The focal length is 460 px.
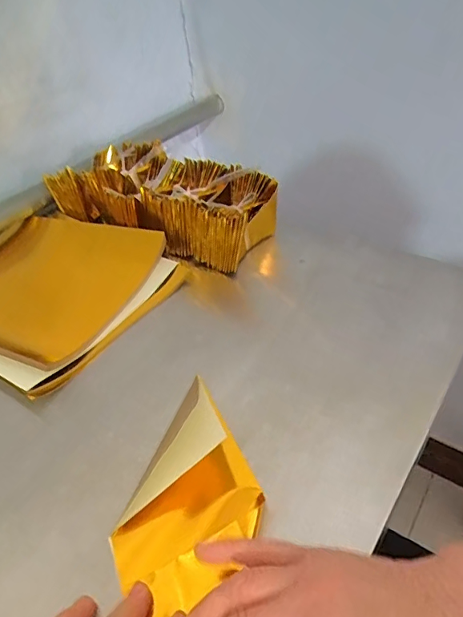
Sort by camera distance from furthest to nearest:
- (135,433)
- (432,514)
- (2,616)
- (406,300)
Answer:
1. (432,514)
2. (406,300)
3. (135,433)
4. (2,616)

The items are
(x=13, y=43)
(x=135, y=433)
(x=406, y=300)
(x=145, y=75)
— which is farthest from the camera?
(x=145, y=75)

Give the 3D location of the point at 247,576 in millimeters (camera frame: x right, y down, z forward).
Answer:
(8, 143, 247)

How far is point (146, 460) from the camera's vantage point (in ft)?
1.195

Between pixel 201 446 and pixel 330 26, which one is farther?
pixel 330 26

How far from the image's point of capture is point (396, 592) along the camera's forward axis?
0.228m

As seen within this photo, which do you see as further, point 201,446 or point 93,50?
point 93,50

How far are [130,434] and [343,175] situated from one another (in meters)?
0.566

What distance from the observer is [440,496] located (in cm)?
104.8

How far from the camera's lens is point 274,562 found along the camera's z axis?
259 millimetres

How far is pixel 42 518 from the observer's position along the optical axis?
331 millimetres

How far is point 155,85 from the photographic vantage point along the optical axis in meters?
0.828

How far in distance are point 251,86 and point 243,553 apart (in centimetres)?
70.4

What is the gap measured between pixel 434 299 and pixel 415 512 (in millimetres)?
765

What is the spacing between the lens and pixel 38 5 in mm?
594

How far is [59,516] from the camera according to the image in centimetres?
33.2

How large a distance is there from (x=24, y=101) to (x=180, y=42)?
311 millimetres

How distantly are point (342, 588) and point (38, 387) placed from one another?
294 millimetres

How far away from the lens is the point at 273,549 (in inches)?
10.49

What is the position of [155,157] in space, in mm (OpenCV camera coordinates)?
(-98, -193, 592)

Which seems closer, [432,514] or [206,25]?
[206,25]

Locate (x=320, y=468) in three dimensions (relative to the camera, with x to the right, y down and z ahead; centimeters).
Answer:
(6.5, 11.7, 34.0)

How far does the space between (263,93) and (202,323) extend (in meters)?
0.464
